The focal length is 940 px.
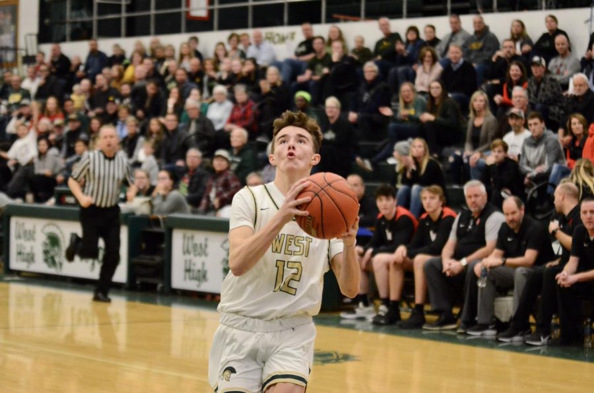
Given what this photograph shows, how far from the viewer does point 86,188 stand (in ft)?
37.1

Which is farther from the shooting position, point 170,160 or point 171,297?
point 170,160

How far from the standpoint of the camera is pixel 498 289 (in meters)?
9.79

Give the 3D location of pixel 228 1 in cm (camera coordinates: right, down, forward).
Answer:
(-152, -433, 2081)

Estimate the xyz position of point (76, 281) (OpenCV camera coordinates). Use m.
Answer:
(-3.28, 1.27, 13.98)

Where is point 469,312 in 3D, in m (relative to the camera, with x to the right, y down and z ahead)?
(1.82, 1.23, 9.88)

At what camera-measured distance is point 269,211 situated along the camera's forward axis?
4352 millimetres

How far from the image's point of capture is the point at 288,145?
14.1ft

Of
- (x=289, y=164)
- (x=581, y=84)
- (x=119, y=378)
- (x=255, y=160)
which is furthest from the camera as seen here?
(x=255, y=160)

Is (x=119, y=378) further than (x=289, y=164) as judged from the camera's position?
Yes

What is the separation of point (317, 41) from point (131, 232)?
17.8 feet

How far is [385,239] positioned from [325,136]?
9.58ft

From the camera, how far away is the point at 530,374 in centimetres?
784

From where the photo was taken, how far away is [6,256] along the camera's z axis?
14.8m

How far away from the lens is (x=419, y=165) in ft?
39.5

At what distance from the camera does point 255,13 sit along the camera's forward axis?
2003cm

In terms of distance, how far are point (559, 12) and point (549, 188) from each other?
4314mm

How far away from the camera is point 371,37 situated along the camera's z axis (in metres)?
17.1

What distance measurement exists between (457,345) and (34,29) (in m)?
18.9

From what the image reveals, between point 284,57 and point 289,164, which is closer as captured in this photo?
point 289,164

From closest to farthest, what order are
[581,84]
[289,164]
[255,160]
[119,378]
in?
1. [289,164]
2. [119,378]
3. [581,84]
4. [255,160]

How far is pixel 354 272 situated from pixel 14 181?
13417 mm

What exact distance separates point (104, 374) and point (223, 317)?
335 centimetres
